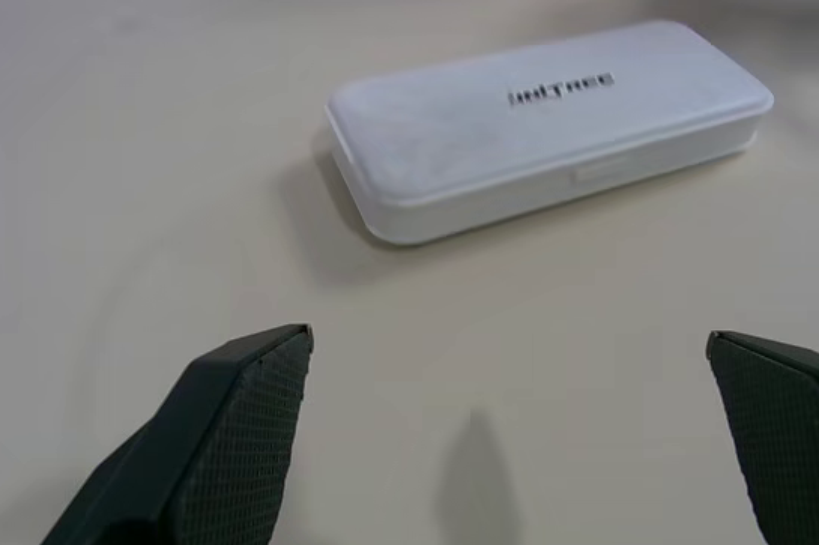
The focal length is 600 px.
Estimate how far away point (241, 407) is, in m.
0.072
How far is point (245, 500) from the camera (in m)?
0.073
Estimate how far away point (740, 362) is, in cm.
9.4
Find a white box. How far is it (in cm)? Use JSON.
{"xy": [546, 122], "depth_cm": 22.1}
